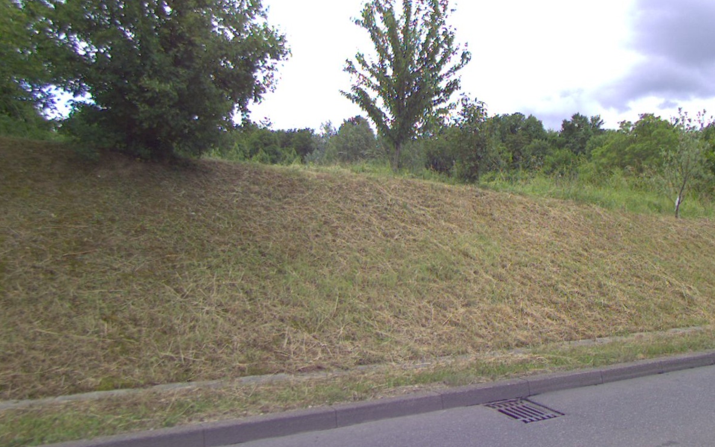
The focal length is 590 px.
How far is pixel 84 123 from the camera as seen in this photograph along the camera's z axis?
881cm

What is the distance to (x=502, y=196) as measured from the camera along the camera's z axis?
11.8 meters

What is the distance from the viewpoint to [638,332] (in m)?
7.82

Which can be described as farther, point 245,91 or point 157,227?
point 245,91

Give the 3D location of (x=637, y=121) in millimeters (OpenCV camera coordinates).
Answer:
(30732, -10770, 63692)

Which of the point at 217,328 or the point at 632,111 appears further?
the point at 632,111

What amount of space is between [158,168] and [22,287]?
3023mm

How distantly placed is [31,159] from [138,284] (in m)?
2.80

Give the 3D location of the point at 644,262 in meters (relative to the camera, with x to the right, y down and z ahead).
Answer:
(5.46, 0.71, 10.97)

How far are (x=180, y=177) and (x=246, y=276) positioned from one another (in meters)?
2.36

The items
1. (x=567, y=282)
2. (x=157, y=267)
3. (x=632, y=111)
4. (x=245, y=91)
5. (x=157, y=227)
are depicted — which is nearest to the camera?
(x=157, y=267)

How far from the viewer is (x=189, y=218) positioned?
7958mm

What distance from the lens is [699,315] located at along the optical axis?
9.42m

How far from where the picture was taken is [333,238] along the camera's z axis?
27.8 ft

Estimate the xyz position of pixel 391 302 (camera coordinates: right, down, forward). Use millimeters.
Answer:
(433, 953, 7419)

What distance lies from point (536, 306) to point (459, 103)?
230 inches

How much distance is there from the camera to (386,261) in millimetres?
8395

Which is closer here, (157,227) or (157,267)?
(157,267)

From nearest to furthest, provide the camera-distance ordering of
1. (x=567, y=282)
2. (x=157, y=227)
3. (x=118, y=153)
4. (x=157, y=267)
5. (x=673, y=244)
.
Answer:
(x=157, y=267), (x=157, y=227), (x=118, y=153), (x=567, y=282), (x=673, y=244)

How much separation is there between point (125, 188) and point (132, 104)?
43.6 inches

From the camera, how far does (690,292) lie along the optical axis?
10300 millimetres

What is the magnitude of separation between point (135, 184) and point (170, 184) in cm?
49

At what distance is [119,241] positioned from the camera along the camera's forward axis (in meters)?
7.07
